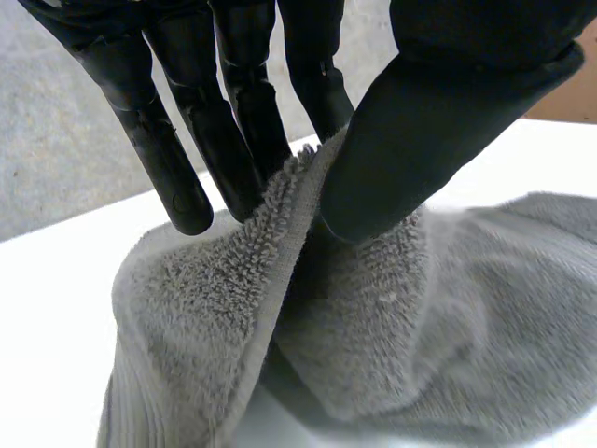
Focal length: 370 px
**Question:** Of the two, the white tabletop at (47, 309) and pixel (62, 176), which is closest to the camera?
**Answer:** The closer one is the white tabletop at (47, 309).

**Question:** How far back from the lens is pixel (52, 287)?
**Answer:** It's 0.450 m away.

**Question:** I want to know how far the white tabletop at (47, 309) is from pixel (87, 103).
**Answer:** approx 0.378 m

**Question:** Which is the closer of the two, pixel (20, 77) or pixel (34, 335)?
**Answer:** Pixel (34, 335) is nearer.

